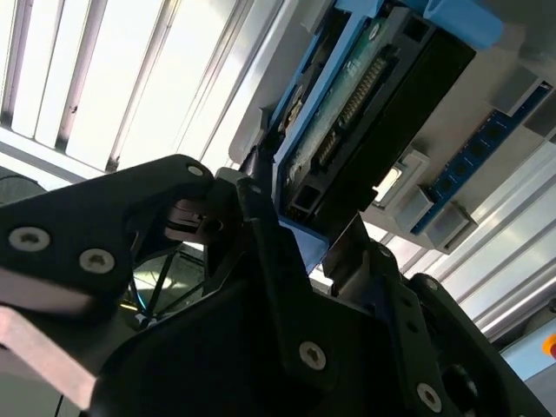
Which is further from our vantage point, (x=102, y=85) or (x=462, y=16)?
(x=102, y=85)

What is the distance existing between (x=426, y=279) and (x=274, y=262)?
0.208 ft

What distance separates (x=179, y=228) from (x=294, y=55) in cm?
16.4

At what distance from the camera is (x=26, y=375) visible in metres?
0.066

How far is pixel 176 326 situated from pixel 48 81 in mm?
254

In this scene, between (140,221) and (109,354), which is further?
(140,221)

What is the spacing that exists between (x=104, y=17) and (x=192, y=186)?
19.0cm

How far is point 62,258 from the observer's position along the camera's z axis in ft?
0.205

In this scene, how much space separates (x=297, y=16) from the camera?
217 mm

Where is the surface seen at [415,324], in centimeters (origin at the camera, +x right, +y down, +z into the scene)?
(3.5, 3.0, 8.6)

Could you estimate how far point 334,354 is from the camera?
0.220ft

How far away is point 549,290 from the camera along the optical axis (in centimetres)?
35.3

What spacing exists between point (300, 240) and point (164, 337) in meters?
0.060

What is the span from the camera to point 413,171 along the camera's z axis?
26.1cm

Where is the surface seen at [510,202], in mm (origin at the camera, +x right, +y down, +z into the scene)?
(203, -4, 296)

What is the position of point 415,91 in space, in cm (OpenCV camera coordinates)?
(3.8, -3.1, 9.4)

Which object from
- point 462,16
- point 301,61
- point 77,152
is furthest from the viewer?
point 77,152

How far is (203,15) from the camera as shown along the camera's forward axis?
221 millimetres

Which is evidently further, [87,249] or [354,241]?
[354,241]

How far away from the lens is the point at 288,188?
0.395ft

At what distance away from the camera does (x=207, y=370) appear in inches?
2.38

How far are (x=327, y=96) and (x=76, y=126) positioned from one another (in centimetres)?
21.9

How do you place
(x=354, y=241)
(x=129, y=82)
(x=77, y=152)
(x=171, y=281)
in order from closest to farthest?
(x=354, y=241) < (x=129, y=82) < (x=77, y=152) < (x=171, y=281)
